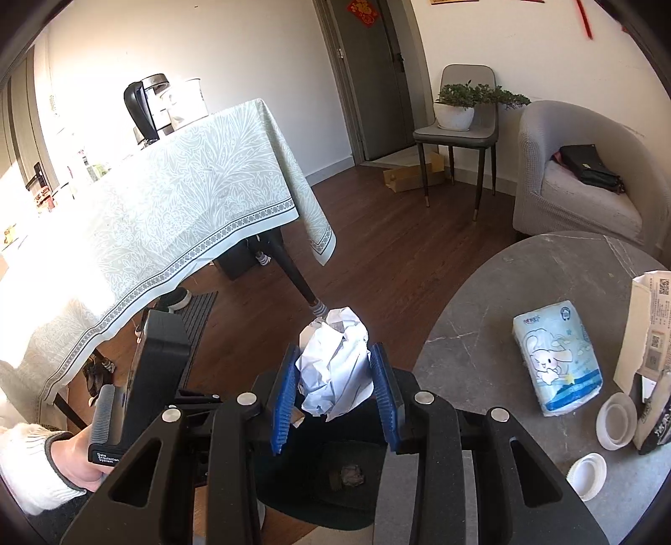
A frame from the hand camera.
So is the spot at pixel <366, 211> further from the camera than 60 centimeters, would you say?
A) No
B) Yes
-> B
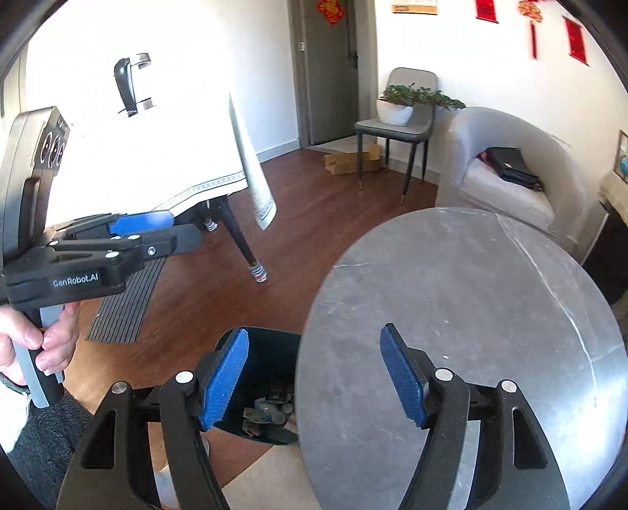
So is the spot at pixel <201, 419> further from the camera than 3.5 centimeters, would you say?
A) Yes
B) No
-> A
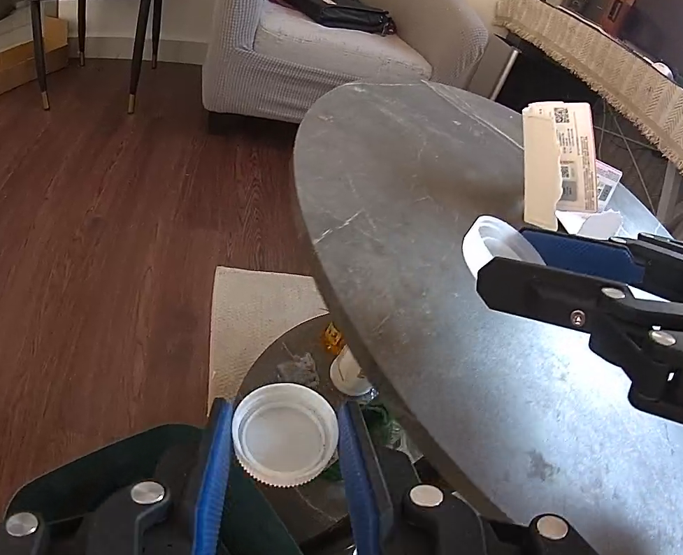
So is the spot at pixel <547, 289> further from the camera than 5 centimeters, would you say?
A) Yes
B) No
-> A
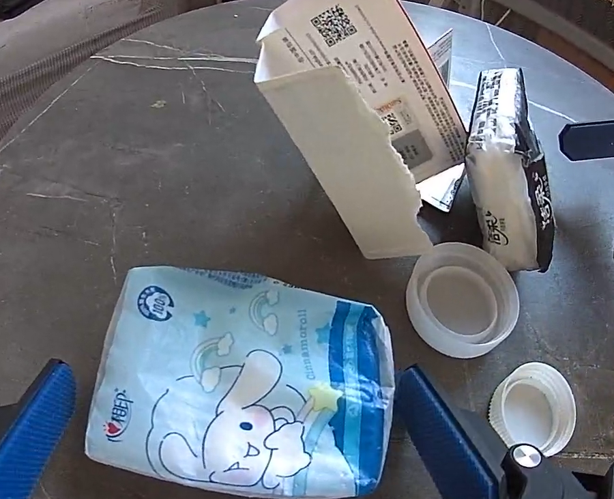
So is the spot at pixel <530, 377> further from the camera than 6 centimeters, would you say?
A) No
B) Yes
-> B
